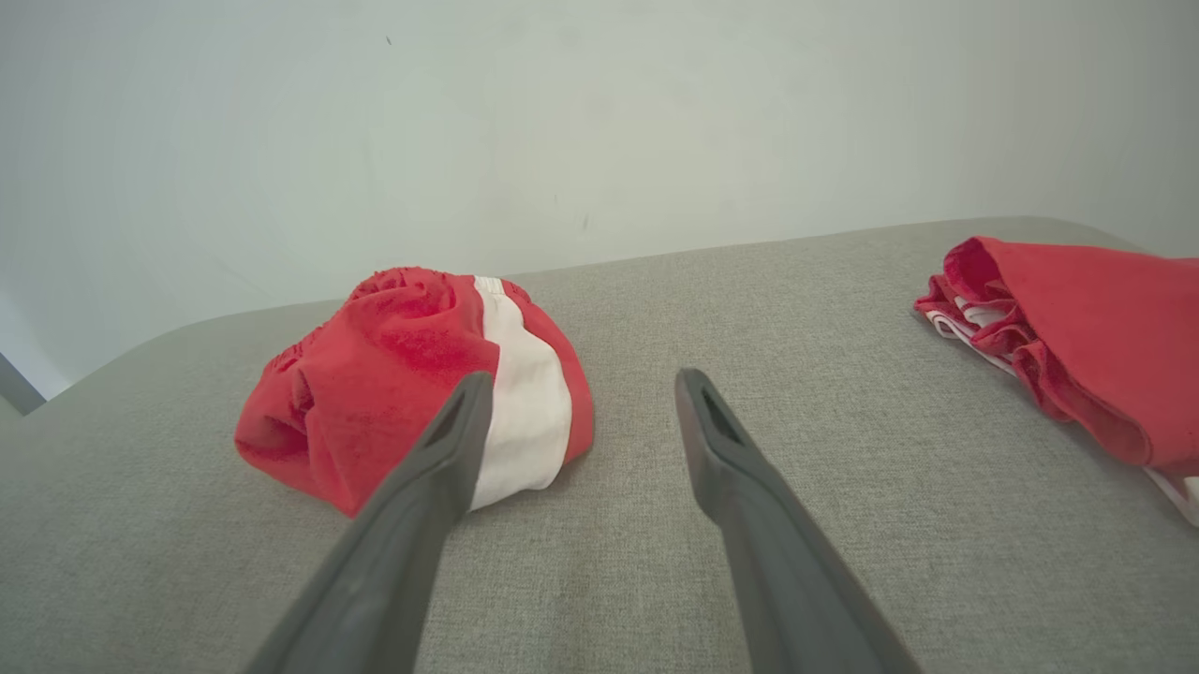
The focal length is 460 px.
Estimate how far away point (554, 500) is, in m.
0.206
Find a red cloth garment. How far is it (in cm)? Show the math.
Location: (426, 326)
Endpoints: (248, 400), (584, 379)
Size in pixels = √((584 - 248)² + (400 - 379)²) = 337 px
Actual size ≈ 15.3 cm
Depth = focal length × actual size / size in pixels = 460 × 15.3 / 337 = 20.9 cm
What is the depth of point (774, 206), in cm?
55.9
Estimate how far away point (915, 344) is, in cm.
24.8
